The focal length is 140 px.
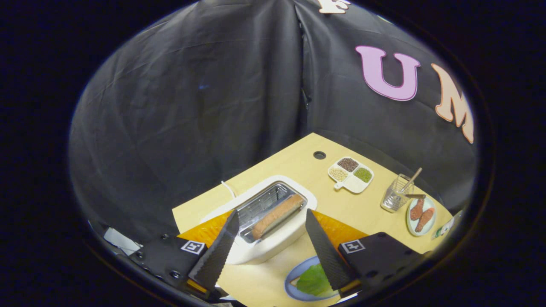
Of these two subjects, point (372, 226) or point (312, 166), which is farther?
point (312, 166)

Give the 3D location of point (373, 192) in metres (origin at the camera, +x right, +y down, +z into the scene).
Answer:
(0.346, 0.136, 0.403)

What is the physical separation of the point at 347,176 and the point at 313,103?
53.7 cm

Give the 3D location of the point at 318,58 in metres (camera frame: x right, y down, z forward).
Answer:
(0.236, -0.661, 0.568)

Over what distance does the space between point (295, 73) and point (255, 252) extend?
2.854 ft

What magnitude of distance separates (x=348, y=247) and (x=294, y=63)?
0.87 m

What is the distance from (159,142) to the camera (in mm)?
438

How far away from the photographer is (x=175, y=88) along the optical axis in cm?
37.9

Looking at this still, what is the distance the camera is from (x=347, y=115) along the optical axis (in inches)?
26.43

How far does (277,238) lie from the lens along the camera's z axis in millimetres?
178

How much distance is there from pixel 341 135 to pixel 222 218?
0.82 m

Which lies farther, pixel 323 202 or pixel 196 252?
pixel 323 202

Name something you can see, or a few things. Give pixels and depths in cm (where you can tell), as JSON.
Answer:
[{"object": "pale wooden table", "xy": [298, 163], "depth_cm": 56.0}, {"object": "green leafy greens", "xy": [313, 279]}, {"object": "white oblong toaster", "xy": [273, 243], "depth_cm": 17.2}, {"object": "blue round plate", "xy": [294, 276]}]

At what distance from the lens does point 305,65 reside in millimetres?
644

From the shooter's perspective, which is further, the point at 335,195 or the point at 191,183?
the point at 191,183

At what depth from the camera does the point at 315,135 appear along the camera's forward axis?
0.74 metres

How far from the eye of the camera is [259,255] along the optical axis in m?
0.16

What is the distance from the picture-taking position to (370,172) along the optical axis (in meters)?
0.46
